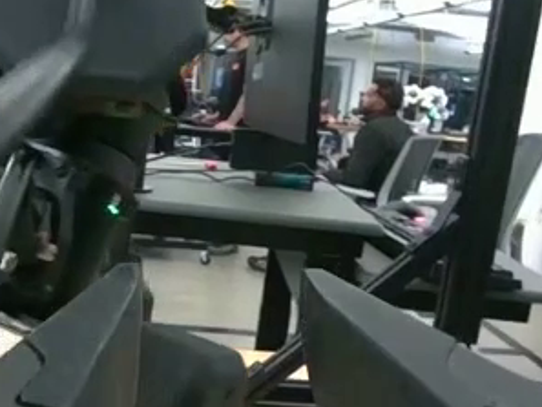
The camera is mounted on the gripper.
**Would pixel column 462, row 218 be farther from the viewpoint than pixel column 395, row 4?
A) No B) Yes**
A) No

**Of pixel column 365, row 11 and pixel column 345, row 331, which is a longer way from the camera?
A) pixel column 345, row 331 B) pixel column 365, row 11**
B) pixel column 365, row 11

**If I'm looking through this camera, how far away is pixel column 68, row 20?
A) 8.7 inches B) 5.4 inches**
B) 5.4 inches

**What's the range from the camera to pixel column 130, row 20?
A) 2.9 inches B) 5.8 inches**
B) 5.8 inches

